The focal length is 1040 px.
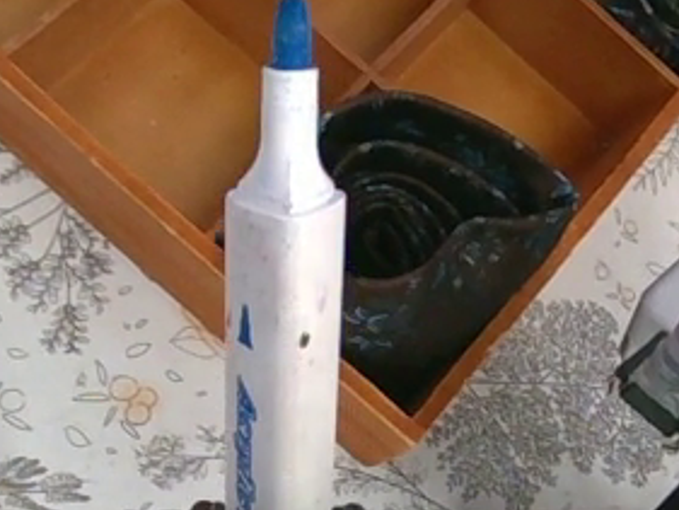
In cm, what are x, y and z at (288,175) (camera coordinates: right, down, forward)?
(-0.5, -0.8, 10.5)

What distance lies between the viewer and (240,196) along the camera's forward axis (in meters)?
0.107

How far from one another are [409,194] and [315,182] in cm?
24.5

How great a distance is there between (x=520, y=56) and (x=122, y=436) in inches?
8.61

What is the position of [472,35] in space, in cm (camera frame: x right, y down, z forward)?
(5.2, -8.6, 42.8)

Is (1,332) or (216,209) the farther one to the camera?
(216,209)

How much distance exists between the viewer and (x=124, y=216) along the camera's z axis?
1.098 ft

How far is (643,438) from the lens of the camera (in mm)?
394

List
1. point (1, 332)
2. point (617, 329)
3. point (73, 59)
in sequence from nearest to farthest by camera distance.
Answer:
point (1, 332)
point (73, 59)
point (617, 329)

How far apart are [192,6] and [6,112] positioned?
91mm

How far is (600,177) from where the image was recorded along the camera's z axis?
15.14 inches

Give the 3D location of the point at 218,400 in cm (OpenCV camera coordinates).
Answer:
(-4.2, 5.0, 35.3)

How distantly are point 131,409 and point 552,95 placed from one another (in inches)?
8.25

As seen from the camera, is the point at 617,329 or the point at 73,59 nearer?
the point at 73,59

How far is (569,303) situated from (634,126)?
0.071m

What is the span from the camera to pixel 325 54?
36.1 centimetres

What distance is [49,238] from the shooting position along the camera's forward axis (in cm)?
35.6

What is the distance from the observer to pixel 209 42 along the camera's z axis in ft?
1.292

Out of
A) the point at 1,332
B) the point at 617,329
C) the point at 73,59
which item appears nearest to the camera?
the point at 1,332

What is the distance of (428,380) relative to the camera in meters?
0.330

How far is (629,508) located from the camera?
1.251ft

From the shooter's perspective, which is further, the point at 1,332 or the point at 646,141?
the point at 646,141
